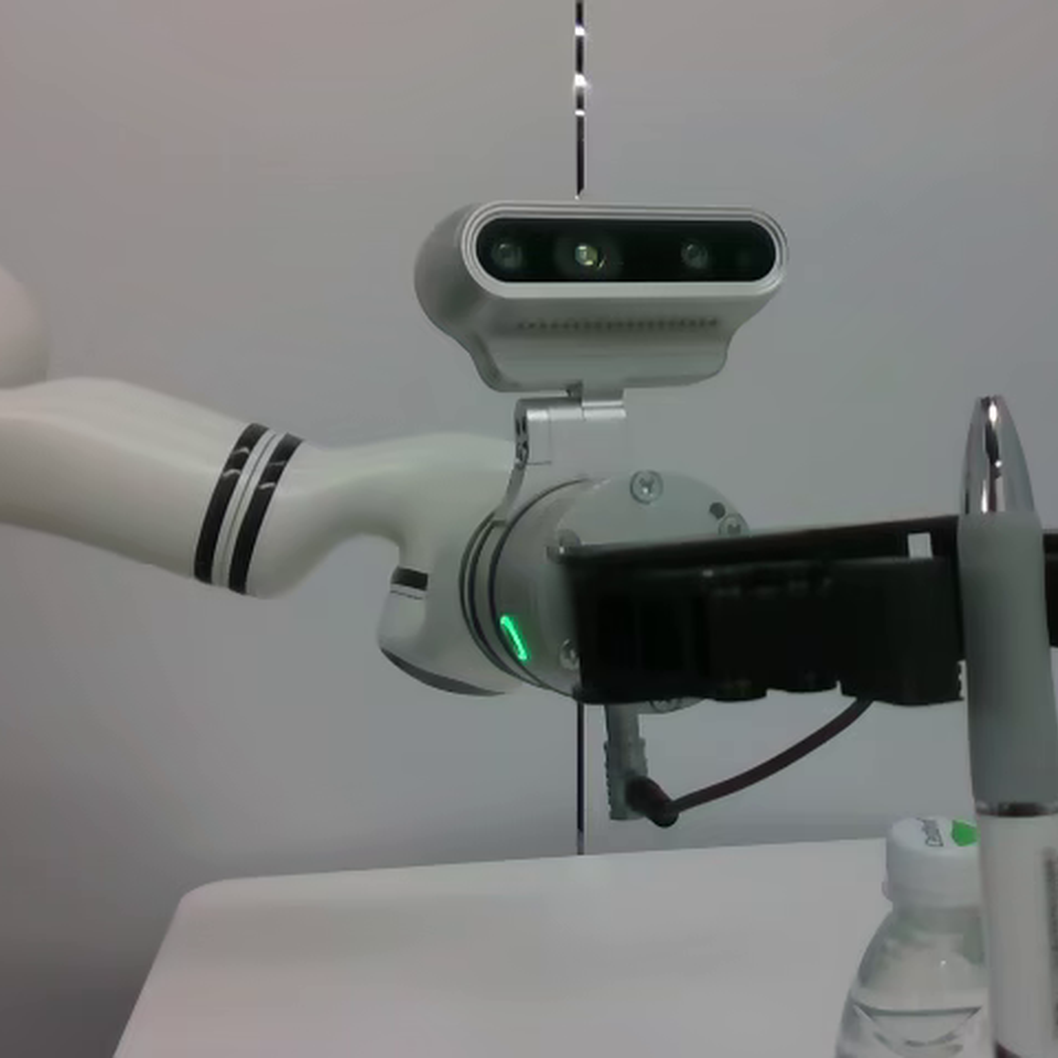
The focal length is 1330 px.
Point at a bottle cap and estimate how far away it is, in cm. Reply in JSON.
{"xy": [933, 854], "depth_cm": 38.6}
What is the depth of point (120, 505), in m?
0.462
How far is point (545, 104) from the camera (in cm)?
80.1
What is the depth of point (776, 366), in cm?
84.4
